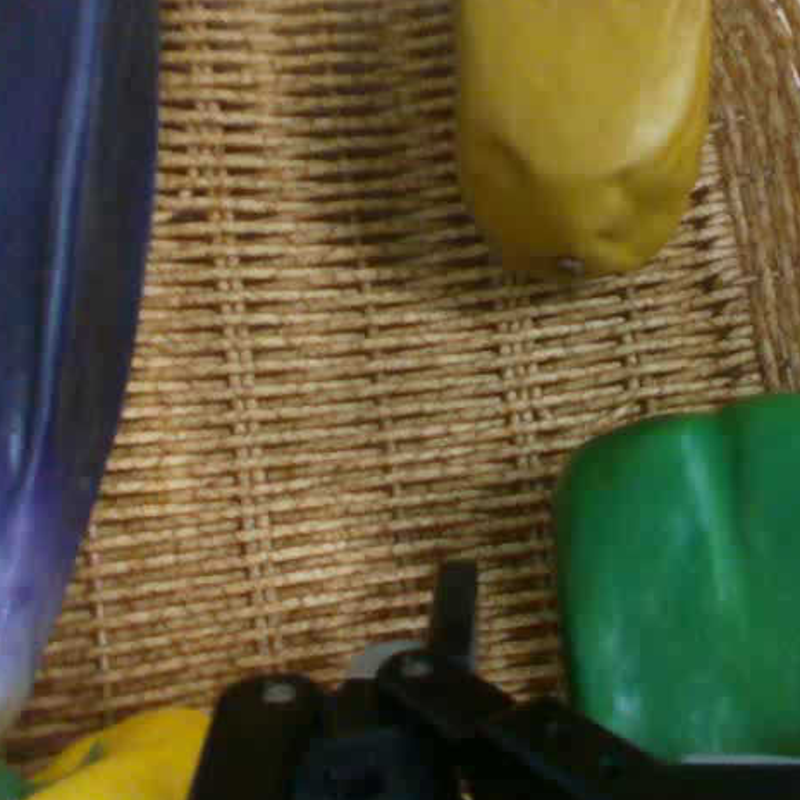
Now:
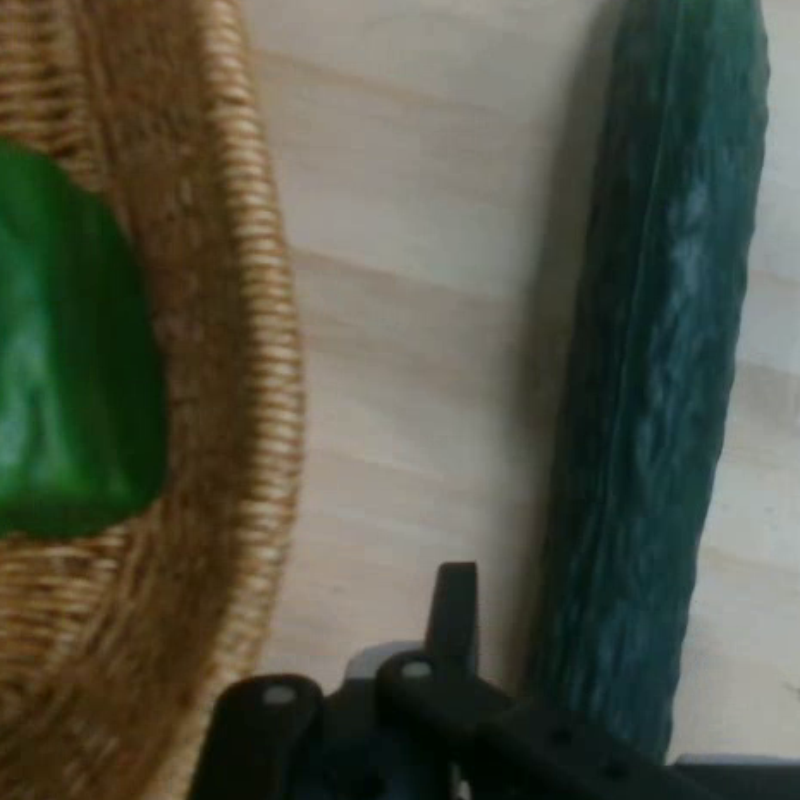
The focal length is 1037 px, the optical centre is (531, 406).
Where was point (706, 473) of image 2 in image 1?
out of view
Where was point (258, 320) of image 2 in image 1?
out of view
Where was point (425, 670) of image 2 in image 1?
on the gripper
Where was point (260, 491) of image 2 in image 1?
out of view
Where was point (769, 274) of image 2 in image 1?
out of view
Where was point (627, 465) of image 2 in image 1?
out of view
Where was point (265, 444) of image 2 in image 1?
out of view
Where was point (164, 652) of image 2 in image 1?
out of view
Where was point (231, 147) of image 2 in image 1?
out of view
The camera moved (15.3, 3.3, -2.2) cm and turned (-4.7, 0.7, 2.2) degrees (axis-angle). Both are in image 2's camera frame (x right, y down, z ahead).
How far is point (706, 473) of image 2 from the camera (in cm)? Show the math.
Same point in image 1: out of view, so can't triangulate
Estimated depth ≈ 23.5 cm
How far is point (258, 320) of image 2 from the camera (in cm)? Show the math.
Same point in image 1: out of view, so can't triangulate
Estimated depth ≈ 18.6 cm
